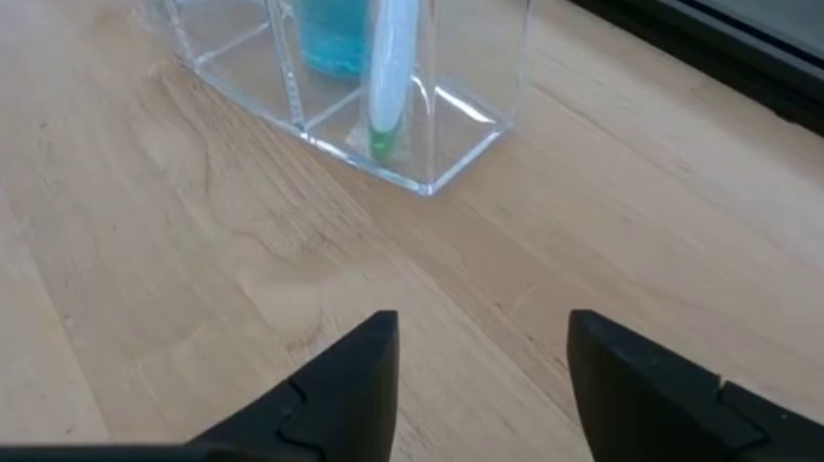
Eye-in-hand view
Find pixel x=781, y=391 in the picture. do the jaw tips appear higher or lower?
Higher.

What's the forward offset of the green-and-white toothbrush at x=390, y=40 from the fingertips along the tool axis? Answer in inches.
Around 4.0 inches.

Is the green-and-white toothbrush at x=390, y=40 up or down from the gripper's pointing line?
Up.

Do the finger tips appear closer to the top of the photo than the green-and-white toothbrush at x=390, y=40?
No.

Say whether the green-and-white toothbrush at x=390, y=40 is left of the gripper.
Yes.

